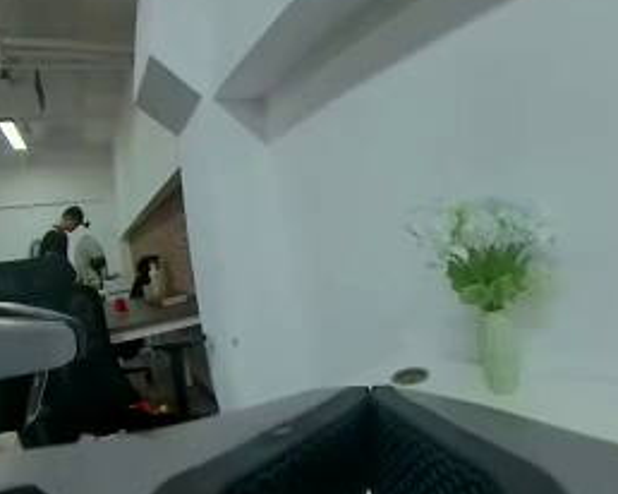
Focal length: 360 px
If you measured straight from the surface at x=497, y=41 to the surface at x=358, y=159 with a ruler, what would you get in cm? Roughly is fine.
39
need distance the surface at x=108, y=157 to the surface at x=602, y=221
(Unit: cm) Roughly is fine.
647
Along the viewing direction, how far away is the surface at x=343, y=243 in cm? Roughly is fine.
89
distance camera the surface at x=295, y=358
(Unit: cm) Roughly is fine.
121
